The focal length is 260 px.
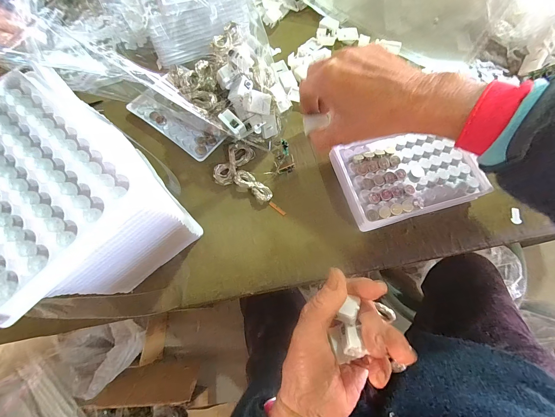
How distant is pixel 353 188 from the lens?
25.5 cm

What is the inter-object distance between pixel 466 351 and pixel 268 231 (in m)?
0.342

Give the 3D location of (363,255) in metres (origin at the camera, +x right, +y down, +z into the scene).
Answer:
(0.085, 0.046, 0.256)

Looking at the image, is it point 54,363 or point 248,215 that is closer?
point 248,215

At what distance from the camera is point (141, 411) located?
0.767 meters

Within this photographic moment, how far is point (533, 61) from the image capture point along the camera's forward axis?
32.2cm

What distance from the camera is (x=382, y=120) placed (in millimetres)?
203

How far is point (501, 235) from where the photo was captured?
0.260 m

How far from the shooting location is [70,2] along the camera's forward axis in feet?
1.309

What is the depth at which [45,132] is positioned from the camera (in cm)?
15.0

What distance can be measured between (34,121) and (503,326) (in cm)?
59.9

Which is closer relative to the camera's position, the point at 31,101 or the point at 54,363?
the point at 31,101

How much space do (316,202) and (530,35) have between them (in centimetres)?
34.0

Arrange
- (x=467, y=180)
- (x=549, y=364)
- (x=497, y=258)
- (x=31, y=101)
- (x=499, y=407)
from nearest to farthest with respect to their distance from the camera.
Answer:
(x=31, y=101) < (x=467, y=180) < (x=499, y=407) < (x=549, y=364) < (x=497, y=258)

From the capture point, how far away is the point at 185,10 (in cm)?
31.6

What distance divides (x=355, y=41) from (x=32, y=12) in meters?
0.464

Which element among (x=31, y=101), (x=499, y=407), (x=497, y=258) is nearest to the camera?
(x=31, y=101)

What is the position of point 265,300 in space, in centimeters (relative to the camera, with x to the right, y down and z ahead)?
(-2.1, 16.2, 45.6)

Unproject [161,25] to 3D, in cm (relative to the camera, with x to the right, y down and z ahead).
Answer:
(-14.2, -22.4, 31.8)

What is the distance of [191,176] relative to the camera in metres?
0.295

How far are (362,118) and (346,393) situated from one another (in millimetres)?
219

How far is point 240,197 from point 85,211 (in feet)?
0.532
